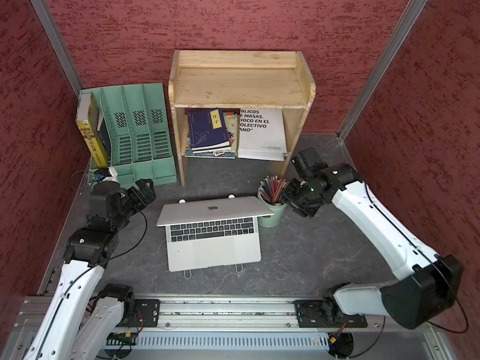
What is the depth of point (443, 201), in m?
0.734
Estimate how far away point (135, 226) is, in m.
0.931
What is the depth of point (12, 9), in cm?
72.1
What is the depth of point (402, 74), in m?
0.895
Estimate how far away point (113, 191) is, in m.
0.538
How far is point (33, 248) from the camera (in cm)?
80.9
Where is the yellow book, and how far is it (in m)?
(87, 118), 0.909 m
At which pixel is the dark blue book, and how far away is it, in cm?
(207, 129), 90.5 cm
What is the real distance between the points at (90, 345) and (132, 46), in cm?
89.0
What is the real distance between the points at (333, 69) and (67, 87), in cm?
105.2
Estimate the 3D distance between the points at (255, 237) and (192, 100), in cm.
48.8
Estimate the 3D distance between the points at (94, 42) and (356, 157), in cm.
118.6
